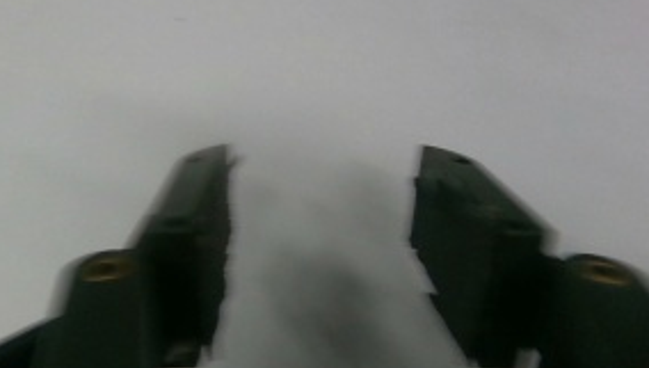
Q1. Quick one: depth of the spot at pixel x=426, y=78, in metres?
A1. 0.163m.

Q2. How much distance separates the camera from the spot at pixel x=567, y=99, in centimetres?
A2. 16.3cm.

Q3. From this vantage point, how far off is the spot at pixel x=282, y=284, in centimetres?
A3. 12.8cm.

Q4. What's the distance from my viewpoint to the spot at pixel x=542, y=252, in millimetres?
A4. 74mm.

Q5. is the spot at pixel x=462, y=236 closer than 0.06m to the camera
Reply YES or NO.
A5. NO.

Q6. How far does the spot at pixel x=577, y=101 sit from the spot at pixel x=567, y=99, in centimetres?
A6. 0.3cm.

